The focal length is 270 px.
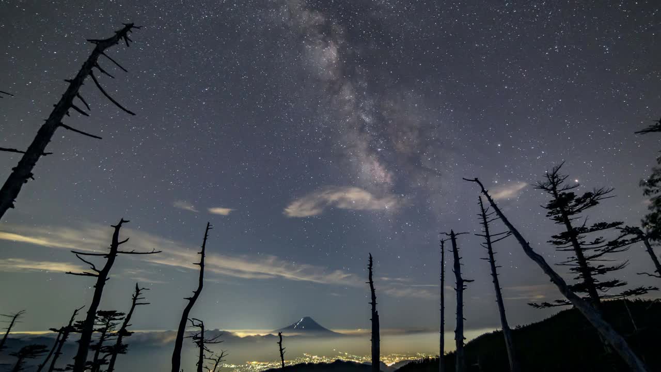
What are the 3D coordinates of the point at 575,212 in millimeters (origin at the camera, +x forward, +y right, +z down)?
(16078, 14451, 1572)

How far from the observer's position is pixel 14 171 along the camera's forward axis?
5.82 metres

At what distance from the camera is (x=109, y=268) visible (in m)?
11.3

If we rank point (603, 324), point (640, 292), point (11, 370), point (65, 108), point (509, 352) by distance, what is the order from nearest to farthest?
1. point (603, 324)
2. point (65, 108)
3. point (640, 292)
4. point (509, 352)
5. point (11, 370)

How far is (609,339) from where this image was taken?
3.37 meters

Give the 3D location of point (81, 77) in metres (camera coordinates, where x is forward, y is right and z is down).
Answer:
(6.80, -6.21, -2.72)

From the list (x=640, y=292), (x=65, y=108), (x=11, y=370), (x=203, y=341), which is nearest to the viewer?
(x=65, y=108)

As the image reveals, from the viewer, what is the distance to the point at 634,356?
10.5 feet

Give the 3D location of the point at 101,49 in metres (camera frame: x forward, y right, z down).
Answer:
(7.01, -5.90, -3.52)

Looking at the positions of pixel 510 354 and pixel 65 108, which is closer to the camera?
pixel 65 108

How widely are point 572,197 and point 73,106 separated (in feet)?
74.2

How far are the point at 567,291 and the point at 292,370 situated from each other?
54.8m

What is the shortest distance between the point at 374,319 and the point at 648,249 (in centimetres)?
1831

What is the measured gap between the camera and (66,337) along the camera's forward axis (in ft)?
84.2

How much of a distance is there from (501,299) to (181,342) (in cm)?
2104

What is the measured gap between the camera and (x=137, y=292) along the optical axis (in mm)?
20109

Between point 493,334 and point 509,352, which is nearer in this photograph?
point 509,352

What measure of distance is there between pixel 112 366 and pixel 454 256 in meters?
30.1

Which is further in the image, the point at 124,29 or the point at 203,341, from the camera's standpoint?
the point at 203,341

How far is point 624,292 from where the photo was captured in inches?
576

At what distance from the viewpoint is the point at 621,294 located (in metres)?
14.7

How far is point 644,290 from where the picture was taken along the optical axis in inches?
566

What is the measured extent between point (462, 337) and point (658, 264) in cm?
1275
